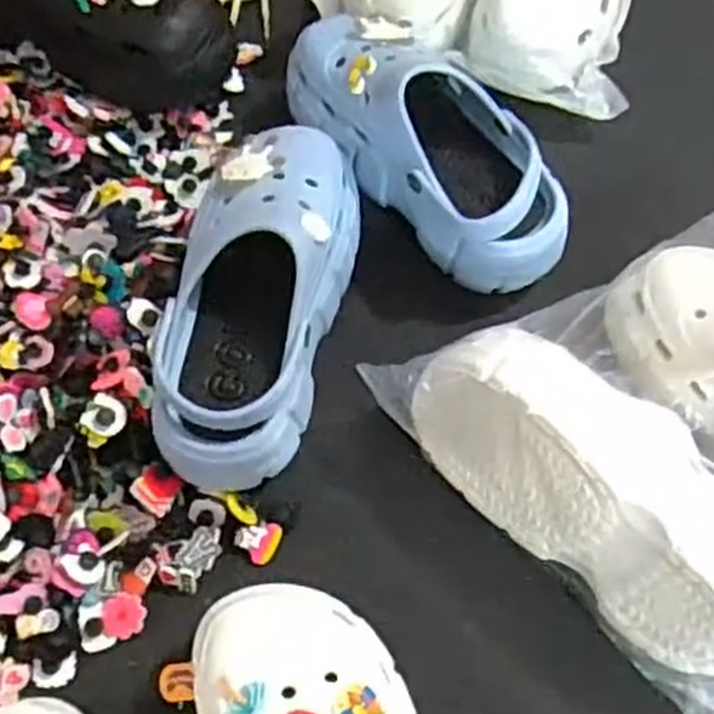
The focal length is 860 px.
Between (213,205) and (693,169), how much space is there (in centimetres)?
38.8

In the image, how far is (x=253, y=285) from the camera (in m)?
0.553

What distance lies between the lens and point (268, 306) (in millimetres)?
552

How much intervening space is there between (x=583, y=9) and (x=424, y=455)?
393 millimetres

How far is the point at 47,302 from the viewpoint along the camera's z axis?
1.871 ft

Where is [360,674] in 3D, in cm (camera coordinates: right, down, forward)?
(0.2, 17.1, 46.7)

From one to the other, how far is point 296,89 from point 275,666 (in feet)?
1.430

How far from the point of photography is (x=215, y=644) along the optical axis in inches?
18.65

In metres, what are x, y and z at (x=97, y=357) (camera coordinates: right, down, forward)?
(-0.172, 0.000, 0.572)

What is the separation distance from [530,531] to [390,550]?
9.0 centimetres

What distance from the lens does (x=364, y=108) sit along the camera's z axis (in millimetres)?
626

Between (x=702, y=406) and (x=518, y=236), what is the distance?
16.9cm

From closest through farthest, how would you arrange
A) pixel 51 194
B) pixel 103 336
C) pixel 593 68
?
pixel 103 336 < pixel 51 194 < pixel 593 68

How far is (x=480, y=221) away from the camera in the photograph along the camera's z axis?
59.9 cm

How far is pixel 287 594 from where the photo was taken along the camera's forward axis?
0.491 meters

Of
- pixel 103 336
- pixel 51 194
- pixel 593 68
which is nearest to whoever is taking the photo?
pixel 103 336

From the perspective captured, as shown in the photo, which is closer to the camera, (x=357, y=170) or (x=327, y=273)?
(x=327, y=273)

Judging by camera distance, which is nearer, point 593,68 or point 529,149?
point 529,149

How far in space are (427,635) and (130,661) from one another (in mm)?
184

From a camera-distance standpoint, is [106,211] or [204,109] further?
[204,109]

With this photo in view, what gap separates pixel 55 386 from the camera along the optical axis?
22.32 inches

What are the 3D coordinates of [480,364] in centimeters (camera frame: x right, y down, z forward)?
(7.4, 0.4, 51.6)

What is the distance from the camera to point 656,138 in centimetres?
70.1
